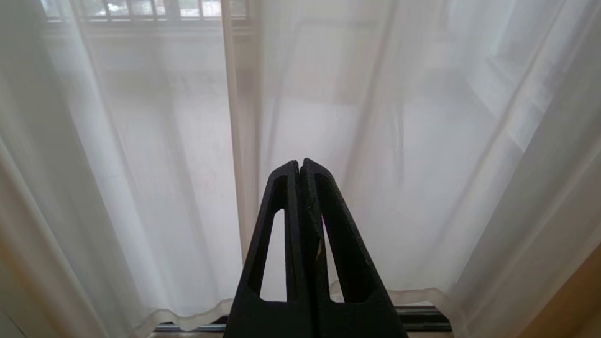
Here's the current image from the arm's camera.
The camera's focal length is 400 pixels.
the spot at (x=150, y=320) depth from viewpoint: 103.3 centimetres
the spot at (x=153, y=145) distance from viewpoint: 65.4 centimetres
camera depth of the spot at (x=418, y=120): 71.3 centimetres
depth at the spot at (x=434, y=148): 76.6 centimetres
